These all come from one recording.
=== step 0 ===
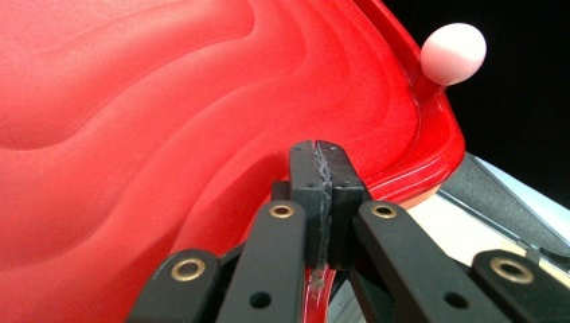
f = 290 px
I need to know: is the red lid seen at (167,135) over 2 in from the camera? yes
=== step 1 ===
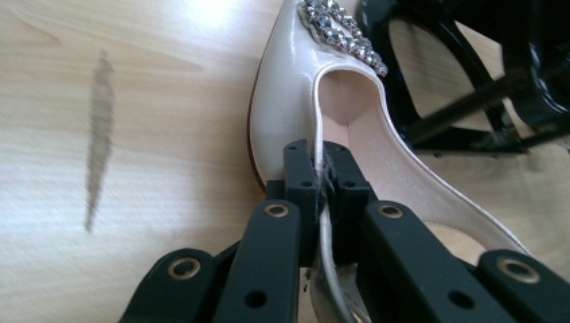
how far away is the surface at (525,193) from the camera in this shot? 14.5 in
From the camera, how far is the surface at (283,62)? 5.3 in
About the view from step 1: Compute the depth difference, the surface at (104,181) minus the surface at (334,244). 1.8 in
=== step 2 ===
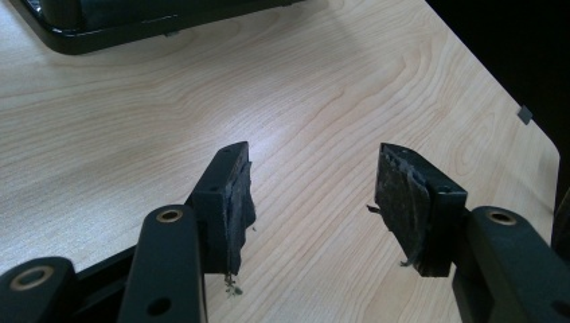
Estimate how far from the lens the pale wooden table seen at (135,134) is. 6.1 in
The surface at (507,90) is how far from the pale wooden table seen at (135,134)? 21.9 in
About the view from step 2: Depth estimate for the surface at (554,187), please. 14.9 in
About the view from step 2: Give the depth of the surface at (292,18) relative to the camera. 10.7 in
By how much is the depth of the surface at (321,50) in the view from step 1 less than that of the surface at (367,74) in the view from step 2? 5.6 in
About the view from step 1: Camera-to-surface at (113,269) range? 4.8 in
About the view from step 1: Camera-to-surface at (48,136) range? 5.0 in
